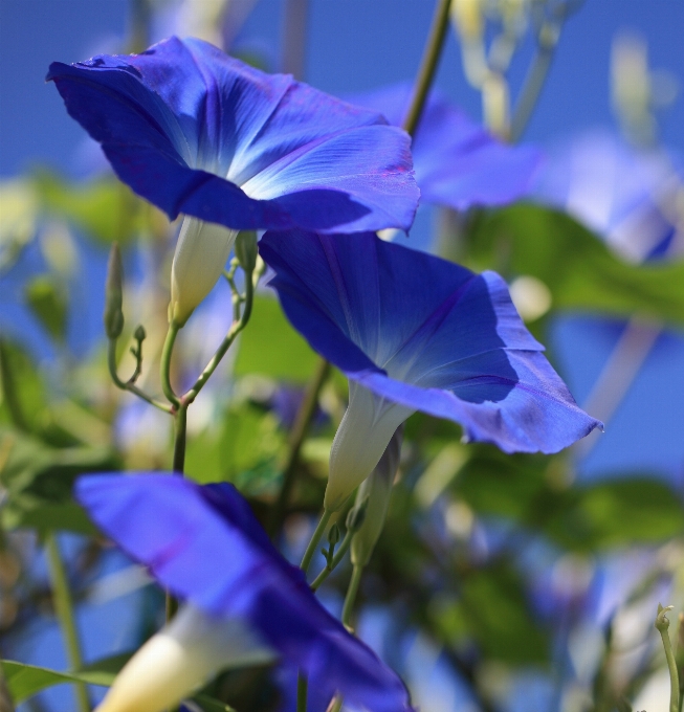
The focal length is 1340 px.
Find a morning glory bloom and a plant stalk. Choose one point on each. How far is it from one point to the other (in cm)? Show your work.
Morning glory bloom: pixel (236, 151), depth ≈ 28.3 cm
Plant stalk: pixel (351, 597), depth ≈ 26.7 cm
Gap in the image plane ≈ 9.5 cm
Depth gap = 28.3 - 26.7 = 1.6 cm
Distance = sqrt(gap in the image plane^2 + depth gap^2) = sqrt(9.5^2 + 1.6^2) = 9.6 cm
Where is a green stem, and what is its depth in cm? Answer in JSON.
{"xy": [298, 444], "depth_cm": 34.4}
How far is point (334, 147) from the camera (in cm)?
27.5
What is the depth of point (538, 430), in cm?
25.2
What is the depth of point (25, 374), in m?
0.479
